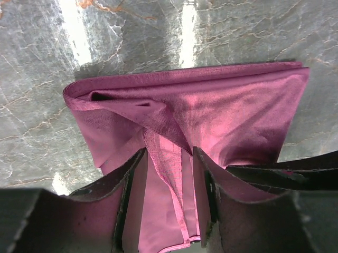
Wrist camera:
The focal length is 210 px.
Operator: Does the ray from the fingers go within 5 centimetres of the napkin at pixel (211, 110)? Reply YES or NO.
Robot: YES
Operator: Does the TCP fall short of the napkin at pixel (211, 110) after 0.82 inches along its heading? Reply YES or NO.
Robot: YES
